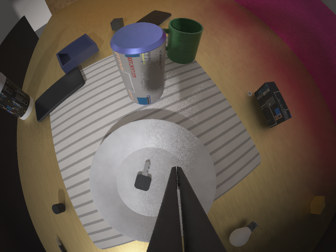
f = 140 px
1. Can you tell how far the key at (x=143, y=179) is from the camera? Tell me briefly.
About 18.6 centimetres.
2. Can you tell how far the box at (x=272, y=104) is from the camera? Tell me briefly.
About 21.0 centimetres.
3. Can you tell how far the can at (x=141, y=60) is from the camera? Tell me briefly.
About 13.1 centimetres.
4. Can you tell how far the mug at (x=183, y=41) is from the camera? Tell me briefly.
About 21.1 centimetres.
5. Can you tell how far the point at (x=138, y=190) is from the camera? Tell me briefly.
About 18.4 centimetres.
